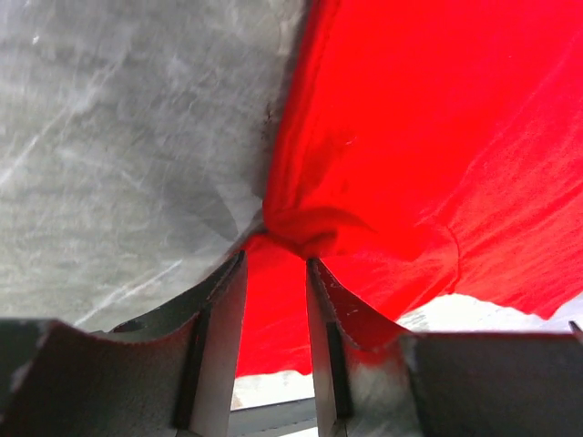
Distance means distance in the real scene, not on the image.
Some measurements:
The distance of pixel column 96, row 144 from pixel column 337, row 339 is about 8.3 centimeters.
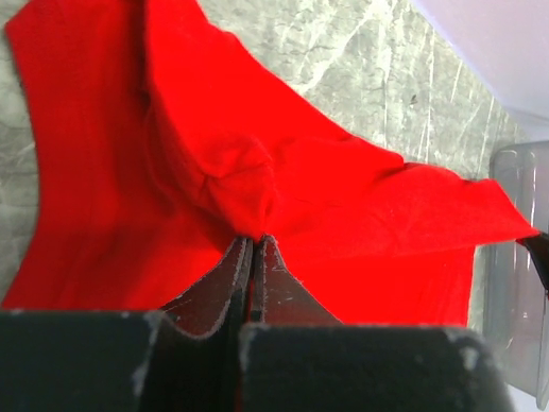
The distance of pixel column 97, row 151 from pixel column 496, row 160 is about 63.4 centimeters.
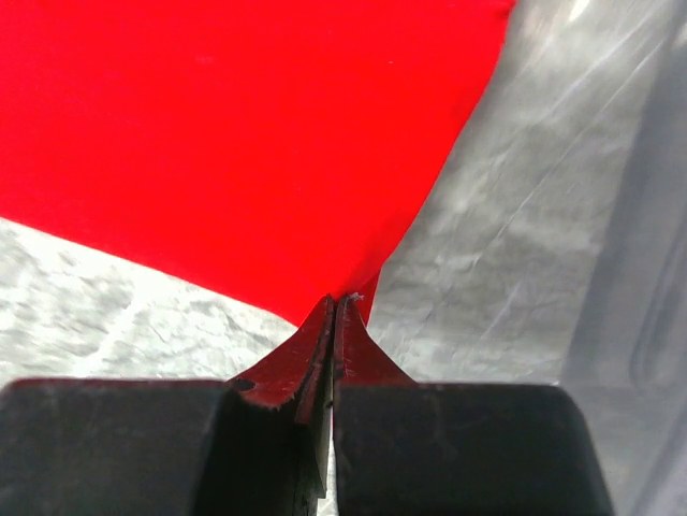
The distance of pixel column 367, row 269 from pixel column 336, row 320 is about 4.7 centimeters.
